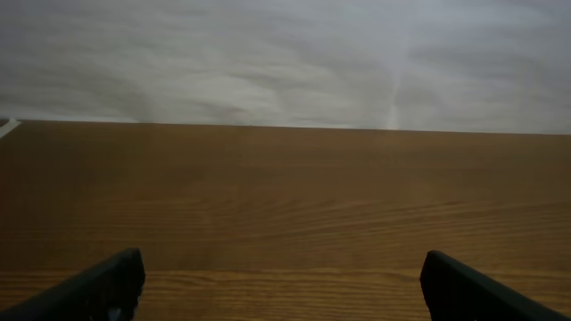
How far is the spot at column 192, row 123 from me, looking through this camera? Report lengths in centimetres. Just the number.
63.9

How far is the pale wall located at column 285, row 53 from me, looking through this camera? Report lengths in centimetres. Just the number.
57.2

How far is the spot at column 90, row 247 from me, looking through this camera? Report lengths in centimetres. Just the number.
32.5

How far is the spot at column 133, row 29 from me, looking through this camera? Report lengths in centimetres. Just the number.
54.2

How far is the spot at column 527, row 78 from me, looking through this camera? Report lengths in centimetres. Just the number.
60.6

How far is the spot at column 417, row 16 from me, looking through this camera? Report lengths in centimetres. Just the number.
54.3

